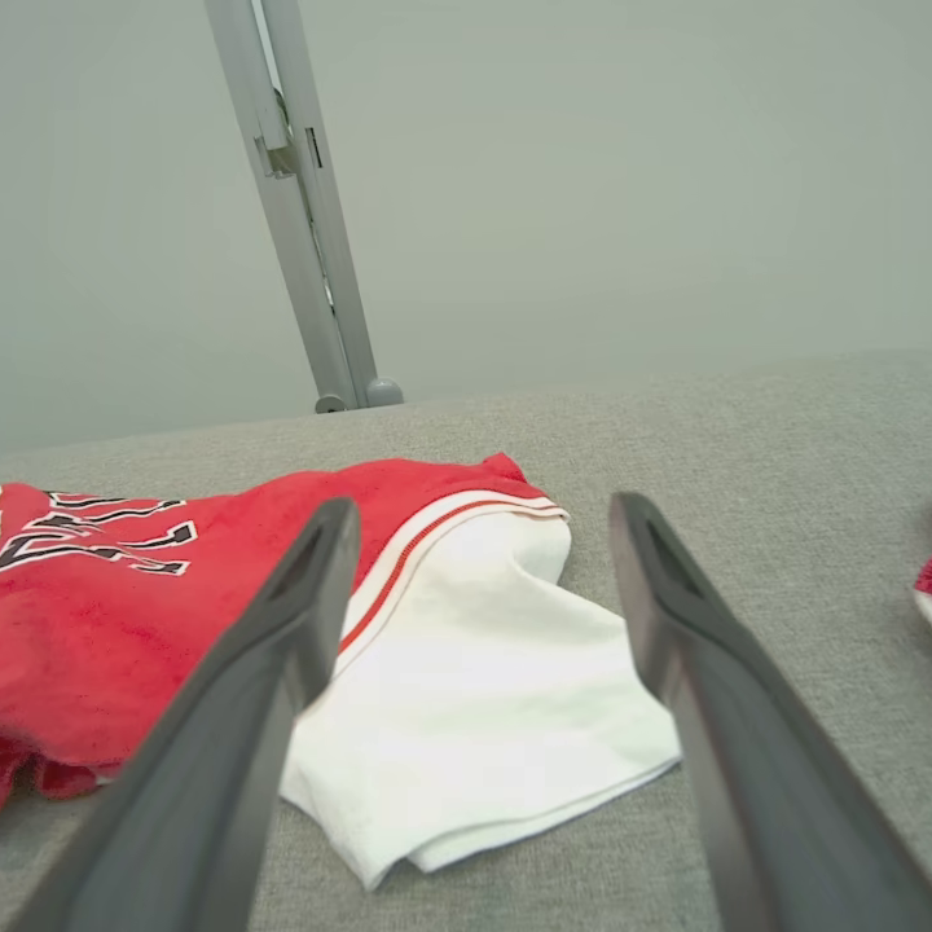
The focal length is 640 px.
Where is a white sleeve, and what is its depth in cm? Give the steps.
Position in the image: (474, 686)
Edge pixels: (393, 591), (519, 841)
Apparent size = √((519 - 393)² + (841 - 591)²) = 280 px
Actual size ≈ 8.5 cm
Depth = focal length · actual size / apparent size = 640 · 8.5 / 280 = 19.4 cm
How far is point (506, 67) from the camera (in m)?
0.555
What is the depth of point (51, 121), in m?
0.563
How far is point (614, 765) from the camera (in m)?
0.175
